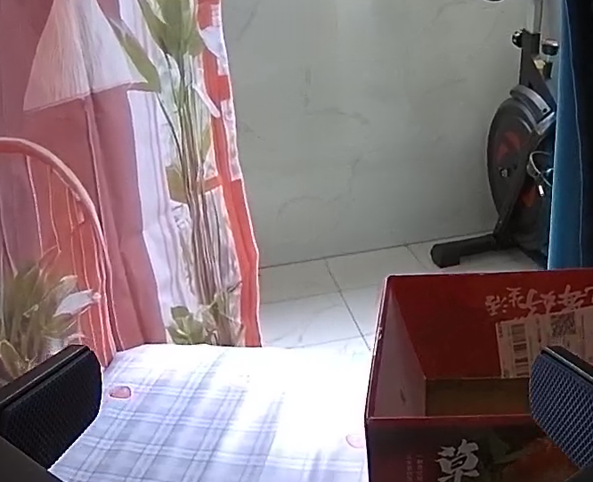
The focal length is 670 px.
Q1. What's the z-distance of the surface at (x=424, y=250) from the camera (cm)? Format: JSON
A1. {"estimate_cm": 230.4}

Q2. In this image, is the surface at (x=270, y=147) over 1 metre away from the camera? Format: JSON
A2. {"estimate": true}

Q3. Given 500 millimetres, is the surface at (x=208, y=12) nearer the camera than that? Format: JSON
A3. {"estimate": false}

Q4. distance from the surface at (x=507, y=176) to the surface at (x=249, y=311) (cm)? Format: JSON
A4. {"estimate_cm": 110.2}

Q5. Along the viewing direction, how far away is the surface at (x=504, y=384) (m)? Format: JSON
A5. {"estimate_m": 0.623}

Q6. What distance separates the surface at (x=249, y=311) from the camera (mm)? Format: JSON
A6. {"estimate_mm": 1263}

